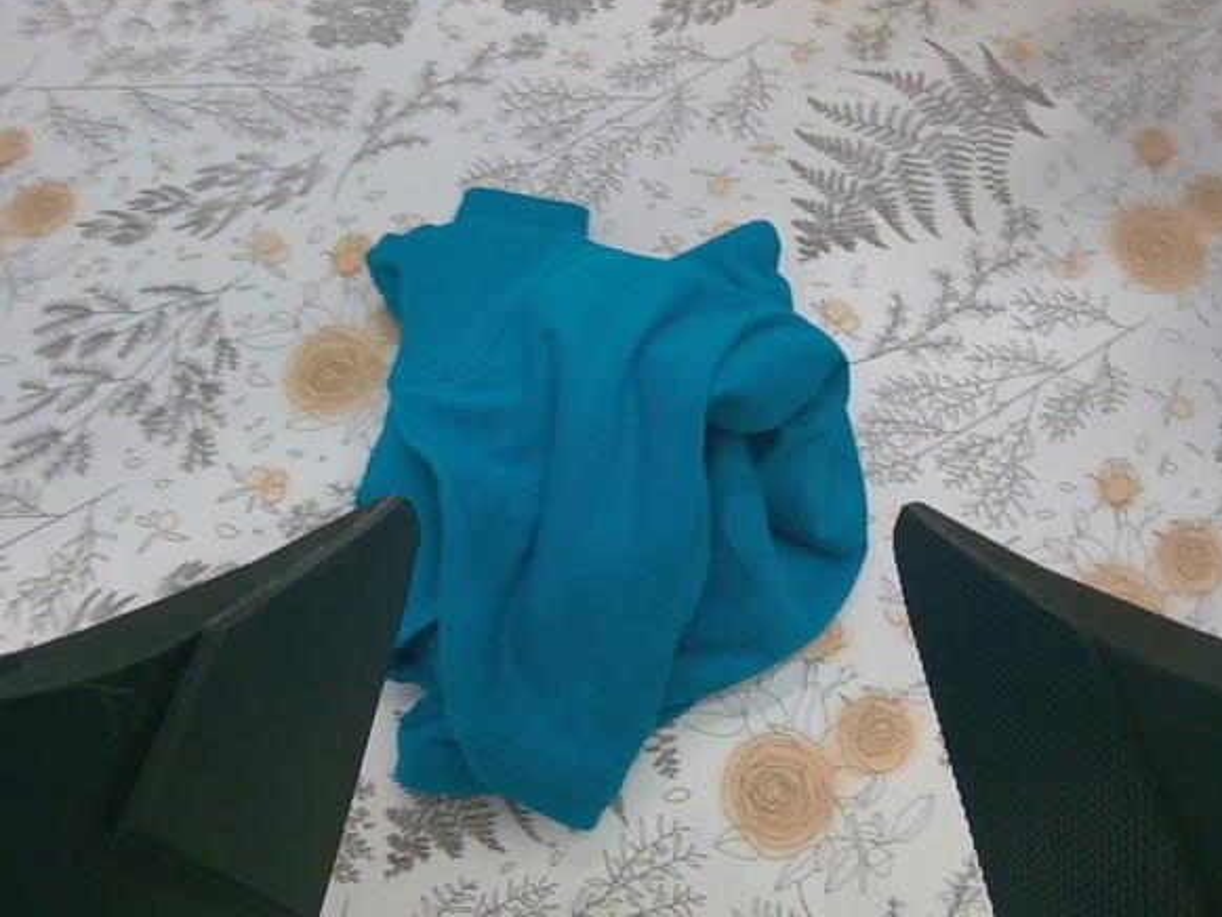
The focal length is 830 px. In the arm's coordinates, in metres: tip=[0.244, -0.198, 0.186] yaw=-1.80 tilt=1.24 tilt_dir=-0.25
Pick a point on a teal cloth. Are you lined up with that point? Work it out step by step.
Teal cloth: at (619, 444)
Going straight down, the gripper lands at: (632, 603)
Offset right in the image ≈ -0.004 m
Offset up in the image ≈ 0.043 m
Image right, in the arm's axes = (cos(yaw), sin(yaw)) = (cos(-1.80), sin(-1.80)) = (-0.227, -0.974)
Image up, in the arm's axes = (-sin(yaw), cos(yaw)) = (0.974, -0.227)
Move = offset right · image right + offset up · image up = -0.004 · (-0.227, -0.974) + 0.043 · (0.974, -0.227) = (0.043, -0.006) m
Goal = tip + move = (0.244, -0.198) + (0.043, -0.006) = (0.287, -0.204) m
Length of the move = √(0.043² + (-0.006)²) = 0.043 m
Lined up (within 0.02 m)? 0.043 ≥ 0.02, so no
